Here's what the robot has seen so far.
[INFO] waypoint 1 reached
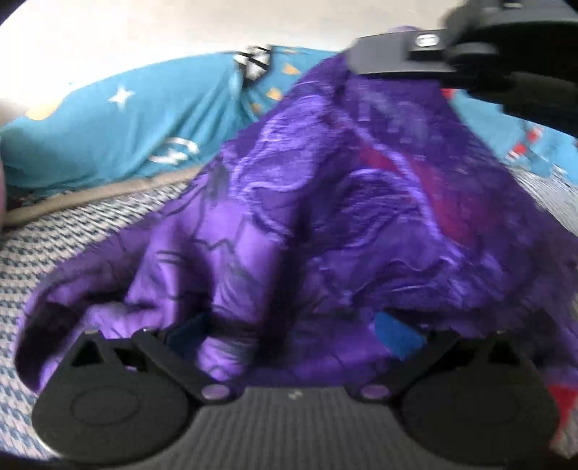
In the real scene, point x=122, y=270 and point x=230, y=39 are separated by 39.2 centimeters, point to point.
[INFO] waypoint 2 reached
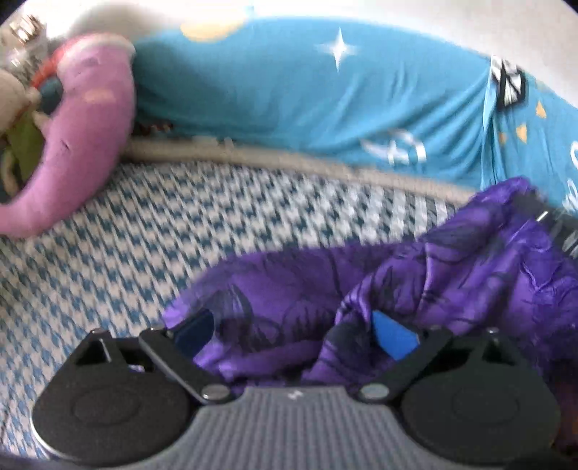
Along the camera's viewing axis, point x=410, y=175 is 27.9 centimeters out.
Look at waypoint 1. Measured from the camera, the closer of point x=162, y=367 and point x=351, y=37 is point x=162, y=367.
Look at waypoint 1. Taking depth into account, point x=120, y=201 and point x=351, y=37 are 46.5 centimeters apart.
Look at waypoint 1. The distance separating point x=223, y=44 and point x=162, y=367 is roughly 46.9 centimeters.
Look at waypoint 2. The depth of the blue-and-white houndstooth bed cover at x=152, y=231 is 24.2 centimeters.
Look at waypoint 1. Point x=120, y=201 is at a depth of 32.6 centimeters.
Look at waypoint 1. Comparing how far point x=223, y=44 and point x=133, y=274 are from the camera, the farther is point x=223, y=44.
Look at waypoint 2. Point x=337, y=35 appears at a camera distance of 22.9 centimeters.
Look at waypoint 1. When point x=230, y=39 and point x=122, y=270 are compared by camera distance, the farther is point x=230, y=39.
